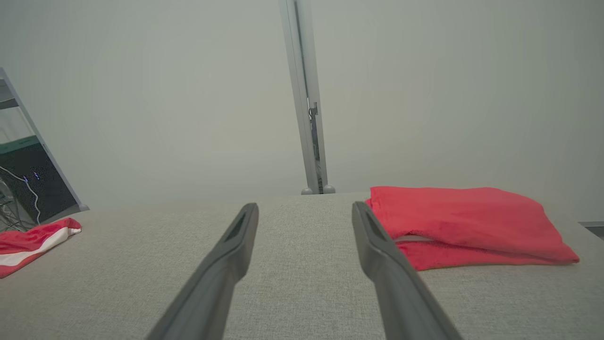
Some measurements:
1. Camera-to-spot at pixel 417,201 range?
12.8 inches
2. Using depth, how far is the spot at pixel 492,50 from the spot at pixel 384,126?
12.0 inches
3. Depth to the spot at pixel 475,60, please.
22.2 inches
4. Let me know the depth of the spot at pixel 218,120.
28.2 inches
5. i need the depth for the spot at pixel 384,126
26.5 inches
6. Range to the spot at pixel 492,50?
21.6 inches
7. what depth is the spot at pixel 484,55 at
21.9 inches
